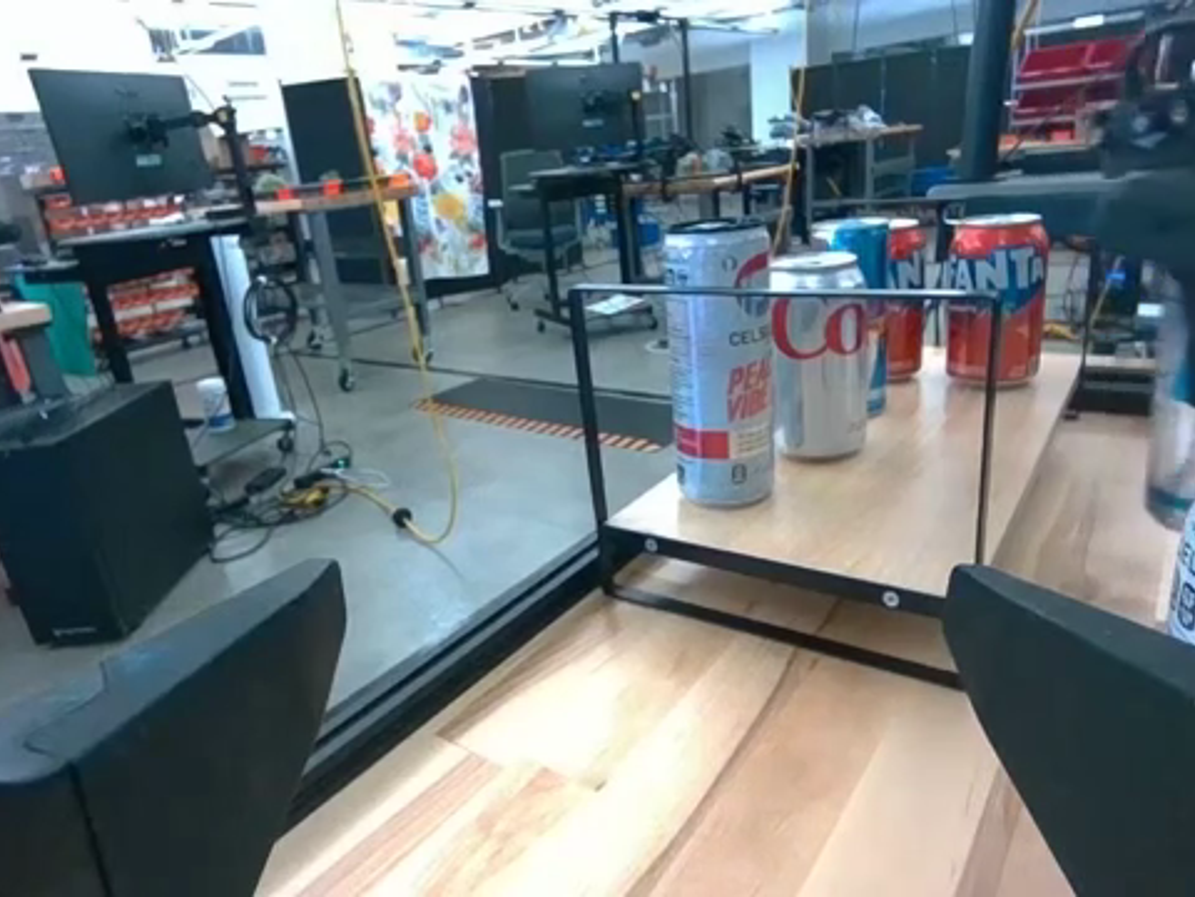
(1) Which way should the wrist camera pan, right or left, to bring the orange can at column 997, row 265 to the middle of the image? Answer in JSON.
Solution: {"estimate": "right"}
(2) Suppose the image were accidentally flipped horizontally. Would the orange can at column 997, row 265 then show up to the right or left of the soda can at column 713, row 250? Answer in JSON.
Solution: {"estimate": "left"}
